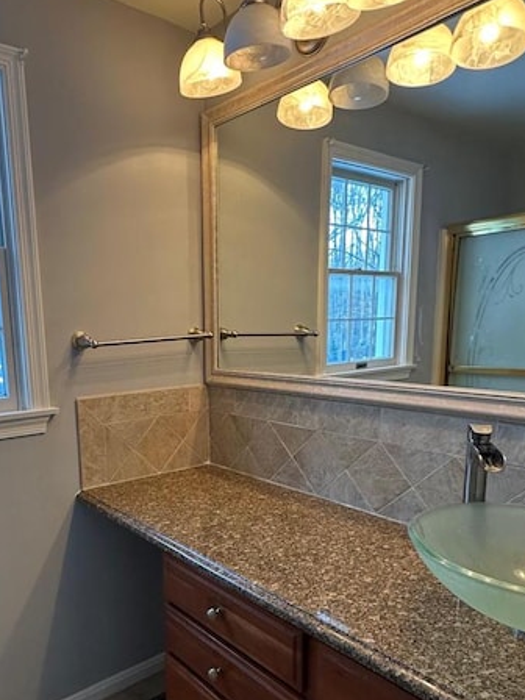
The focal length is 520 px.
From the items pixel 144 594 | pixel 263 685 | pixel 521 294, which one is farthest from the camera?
pixel 144 594

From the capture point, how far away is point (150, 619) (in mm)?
1982

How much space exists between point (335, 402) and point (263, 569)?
0.66 m

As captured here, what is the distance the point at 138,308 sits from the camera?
190cm

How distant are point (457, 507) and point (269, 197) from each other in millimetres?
1280

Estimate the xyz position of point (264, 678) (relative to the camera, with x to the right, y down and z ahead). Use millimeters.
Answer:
(3, 761, 1123)

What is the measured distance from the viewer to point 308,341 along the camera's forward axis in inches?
74.2

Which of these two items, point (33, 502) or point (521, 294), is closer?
point (521, 294)

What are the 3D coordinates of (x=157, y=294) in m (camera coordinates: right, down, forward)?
(-0.40, -0.19, 1.96)

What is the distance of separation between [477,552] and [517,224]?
781 mm

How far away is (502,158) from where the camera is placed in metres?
1.41

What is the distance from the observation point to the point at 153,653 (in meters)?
2.00

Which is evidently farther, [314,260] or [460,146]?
[314,260]

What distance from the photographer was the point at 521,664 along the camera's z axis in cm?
87

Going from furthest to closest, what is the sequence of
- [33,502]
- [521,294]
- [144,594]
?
1. [144,594]
2. [33,502]
3. [521,294]

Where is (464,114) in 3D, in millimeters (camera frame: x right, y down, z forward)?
(490, -570, 1493)

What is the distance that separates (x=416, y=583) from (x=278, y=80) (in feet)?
5.09

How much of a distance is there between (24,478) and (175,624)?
697mm

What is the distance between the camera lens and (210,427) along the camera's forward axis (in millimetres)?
2125

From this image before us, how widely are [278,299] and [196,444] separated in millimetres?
658

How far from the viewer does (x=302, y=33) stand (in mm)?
1363

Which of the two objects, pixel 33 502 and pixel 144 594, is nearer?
pixel 33 502

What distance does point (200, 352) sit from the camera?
2111 millimetres
